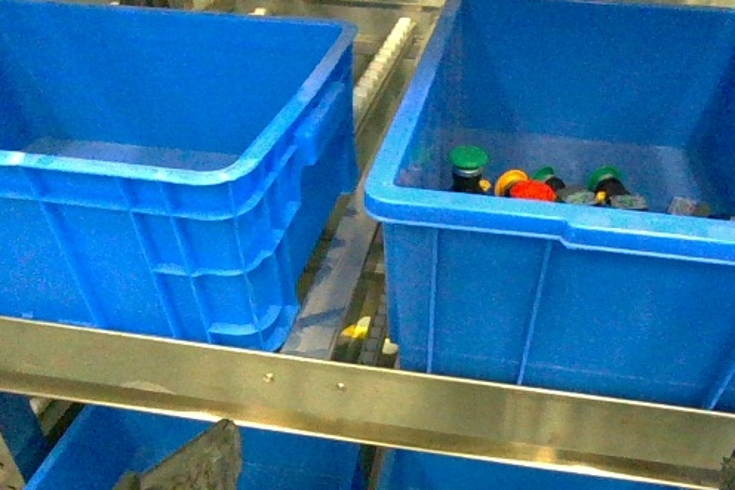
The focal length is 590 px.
Q1. In this image, how far are the gripper's fingertips from the metal rail near column 443, row 407?
a: 3.0 inches
b: 1.5 inches
c: 6.0 inches
d: 11.9 inches
A1. d

